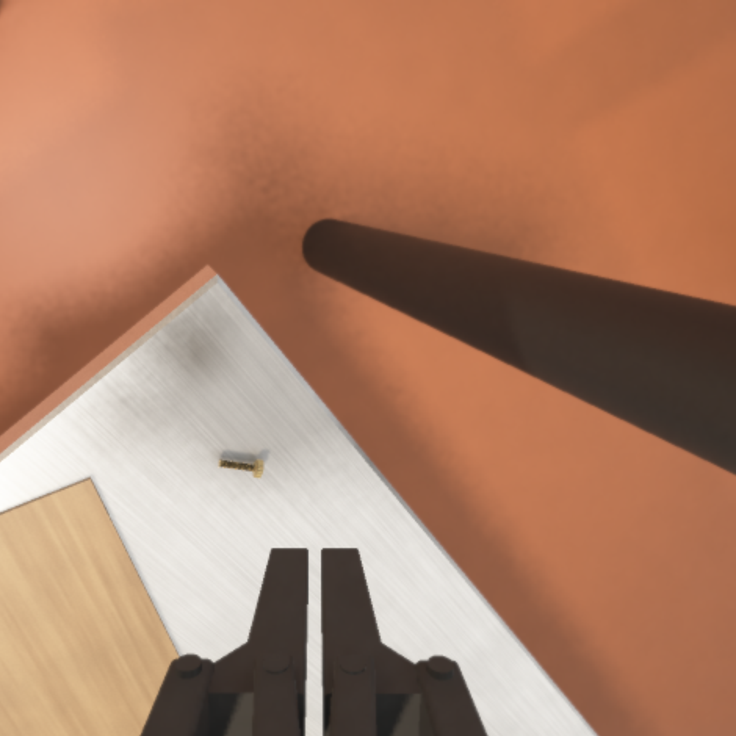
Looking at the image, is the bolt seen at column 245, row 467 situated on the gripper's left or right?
left
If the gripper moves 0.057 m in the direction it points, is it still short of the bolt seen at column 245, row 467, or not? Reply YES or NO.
YES
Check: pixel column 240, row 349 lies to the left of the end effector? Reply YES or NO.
YES
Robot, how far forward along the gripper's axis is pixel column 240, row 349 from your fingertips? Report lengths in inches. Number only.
3.4
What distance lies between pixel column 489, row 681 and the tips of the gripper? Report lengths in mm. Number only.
224
